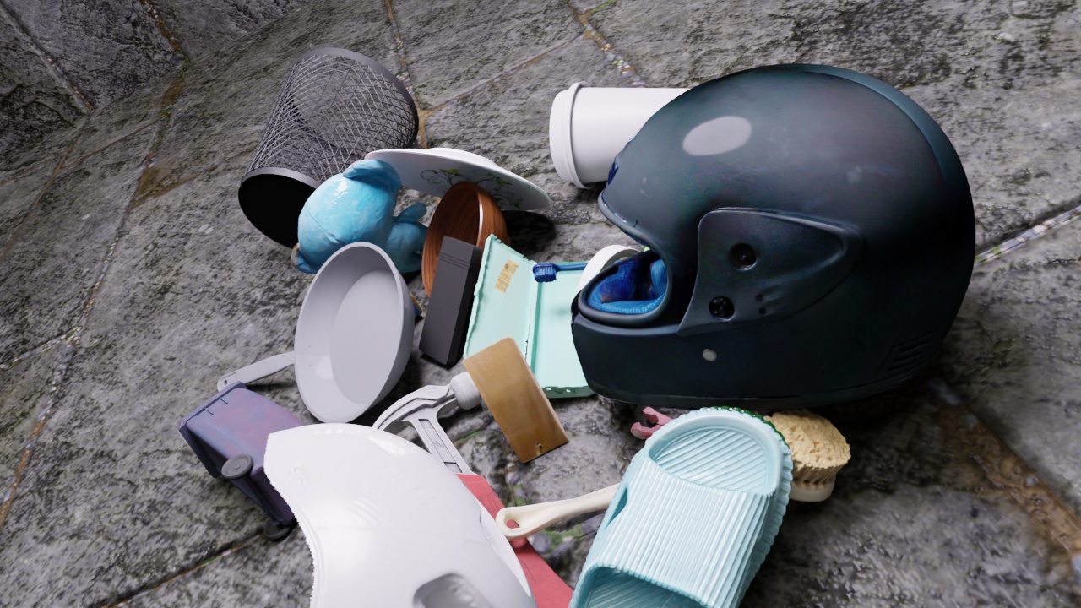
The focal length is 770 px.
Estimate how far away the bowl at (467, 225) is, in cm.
92.4
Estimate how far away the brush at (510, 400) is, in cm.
70.3
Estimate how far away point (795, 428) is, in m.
0.553
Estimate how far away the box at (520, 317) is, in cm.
79.5
